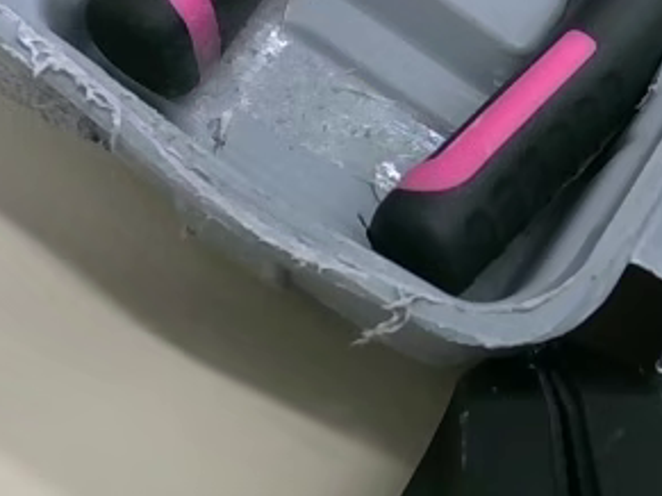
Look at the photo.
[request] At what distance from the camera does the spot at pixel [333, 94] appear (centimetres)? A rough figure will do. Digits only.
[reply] 11
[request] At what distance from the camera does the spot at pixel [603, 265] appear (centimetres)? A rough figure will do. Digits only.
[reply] 8
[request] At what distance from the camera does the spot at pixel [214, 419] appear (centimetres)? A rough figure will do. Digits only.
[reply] 10
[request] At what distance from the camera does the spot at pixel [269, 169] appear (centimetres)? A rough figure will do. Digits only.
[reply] 10
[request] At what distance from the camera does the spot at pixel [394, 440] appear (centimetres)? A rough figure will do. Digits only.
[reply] 10
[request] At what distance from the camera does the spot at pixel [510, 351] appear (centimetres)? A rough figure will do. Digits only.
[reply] 8
